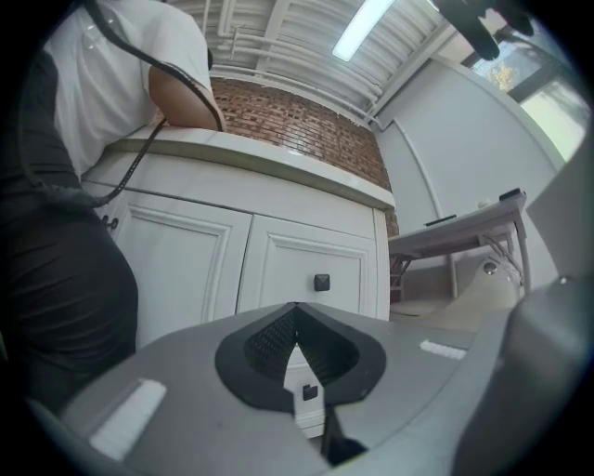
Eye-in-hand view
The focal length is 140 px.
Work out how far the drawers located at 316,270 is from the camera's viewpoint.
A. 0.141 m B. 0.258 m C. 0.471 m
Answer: B. 0.258 m
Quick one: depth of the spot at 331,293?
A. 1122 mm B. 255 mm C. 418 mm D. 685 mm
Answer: B. 255 mm
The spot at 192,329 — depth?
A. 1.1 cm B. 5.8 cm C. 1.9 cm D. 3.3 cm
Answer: B. 5.8 cm
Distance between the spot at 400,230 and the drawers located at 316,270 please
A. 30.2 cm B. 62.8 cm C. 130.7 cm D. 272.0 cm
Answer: C. 130.7 cm
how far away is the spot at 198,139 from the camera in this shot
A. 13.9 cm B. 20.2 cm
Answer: B. 20.2 cm
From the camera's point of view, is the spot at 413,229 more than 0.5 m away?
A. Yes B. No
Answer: A. Yes
